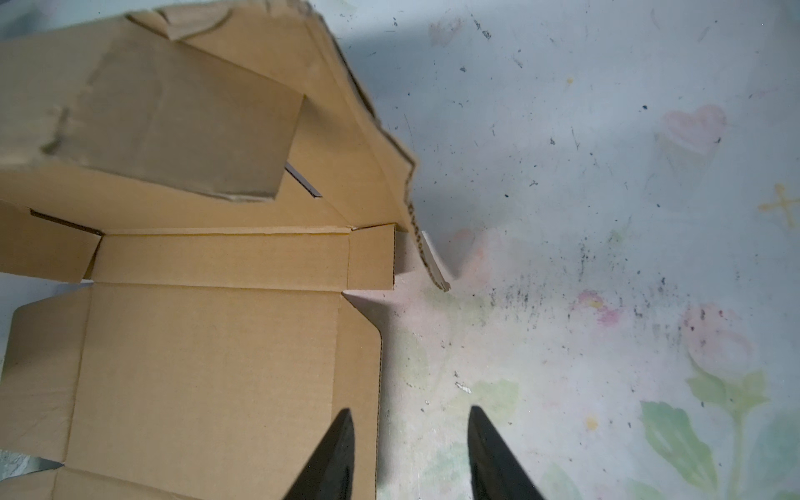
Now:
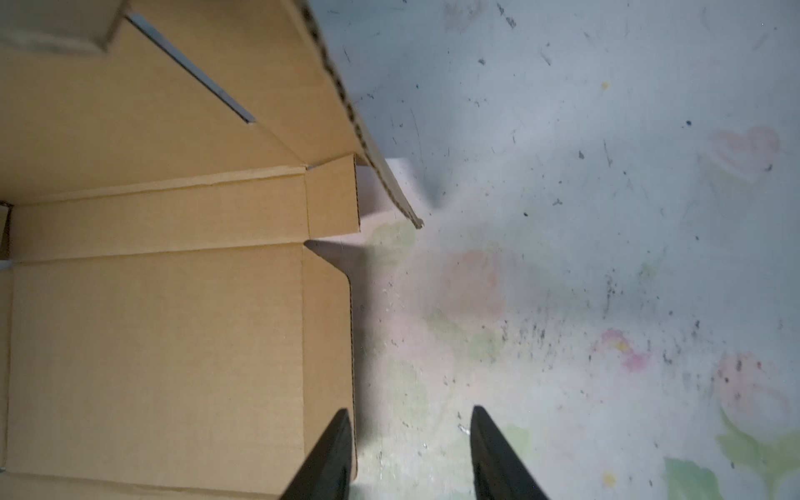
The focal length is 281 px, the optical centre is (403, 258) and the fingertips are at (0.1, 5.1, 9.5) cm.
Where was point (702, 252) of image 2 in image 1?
[664, 218]
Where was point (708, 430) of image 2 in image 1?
[678, 374]
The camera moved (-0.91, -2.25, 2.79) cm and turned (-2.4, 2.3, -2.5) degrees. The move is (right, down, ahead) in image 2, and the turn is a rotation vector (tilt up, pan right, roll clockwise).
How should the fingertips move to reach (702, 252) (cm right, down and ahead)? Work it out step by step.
Same point in image 1: (664, 218)
Lens distortion: small
Without the rotation = (664, 218) rotated by (2.4, -2.3, 2.5) degrees = (647, 218)
Disparity in x = 647 − 702 = -55 px
Pixels from centre = 647 − 403 = 244 px
Depth = (focal length × move right − pixels from centre × move ahead) / disparity = (281 × (-0.91) − 244 × 2.79) / (-55) = (-255.71 − 680.76) / (-55) = -936.47 / (-55) = 17.0 cm
Right of the camera = (x − centre x) × depth / focal length = (702 − 403) × 17.0 / 281 = 18.1 cm
Down from the camera = (y − centre y) × depth / focal length = (252 − 258) × 17.0 / 281 = -0.4 cm
Offset = (right, down, depth) − fingertips = (18.1, -0.4, 17.0) − (0.1, 5.1, 9.5) = (18.0, -5.5, 7.5) cm
Would the fingertips close on that exact spot? no
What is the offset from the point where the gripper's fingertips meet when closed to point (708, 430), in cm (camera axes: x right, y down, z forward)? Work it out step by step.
Same point in image 1: (678, 374)
Lens distortion: small
Without the rotation = (678, 374) rotated by (2.4, -2.3, 2.5) degrees = (648, 367)
Disparity in y = 367 − 430 = -63 px
Pixels from centre = 367 − 258 = 109 px
Depth = (focal length × move down − pixels from centre × move ahead) / disparity = (281 × (-2.25) − 109 × 2.79) / (-63) = (-632.25 − 304.11) / (-63) = -936.36 / (-63) = 14.9 cm
Right of the camera ≈ 16.2 cm
Down from the camera ≈ 8.5 cm
Offset = (right, down, depth) − fingertips = (16.2, 8.5, 14.9) − (0.1, 5.1, 9.5) = (16.1, 3.4, 5.4) cm
Would the fingertips close on that exact spot? no
